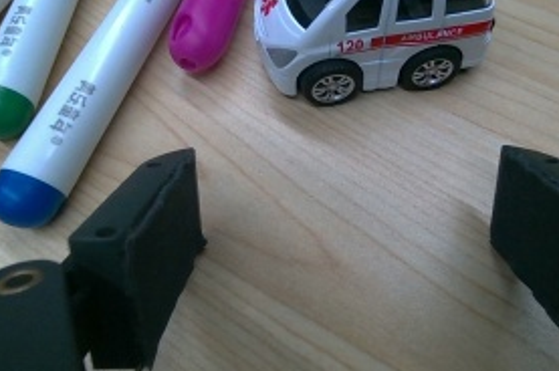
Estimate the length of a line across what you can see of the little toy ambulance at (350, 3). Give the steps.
Physical size ≈ 6.1 cm
Endpoints: (255, 3), (493, 3)
Size in pixels = 493 − 255 = 238 px
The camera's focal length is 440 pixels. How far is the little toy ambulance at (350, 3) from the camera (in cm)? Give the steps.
Depth = focal length × physical size ÷ size in pixels = 440 × 6.1 ÷ 238 = 11.3 cm
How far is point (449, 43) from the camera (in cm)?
11.4
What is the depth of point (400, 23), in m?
0.106
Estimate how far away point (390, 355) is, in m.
0.092
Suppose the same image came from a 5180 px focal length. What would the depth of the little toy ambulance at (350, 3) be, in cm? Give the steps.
Depth = focal length × physical size ÷ size in pixels = 5180 × 6.1 ÷ 238 = 132.8 cm
